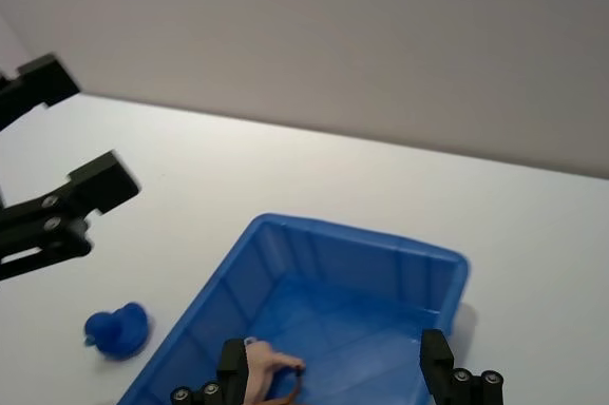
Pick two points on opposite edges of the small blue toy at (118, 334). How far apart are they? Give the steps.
Real span ≈ 4.7 cm
Edge pixels: (111, 311), (126, 359)
Span in the image = √((126 - 111)² + (359 - 311)²) = 50 px
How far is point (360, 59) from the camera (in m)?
0.467
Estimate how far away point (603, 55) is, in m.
0.348
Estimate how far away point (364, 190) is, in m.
0.466
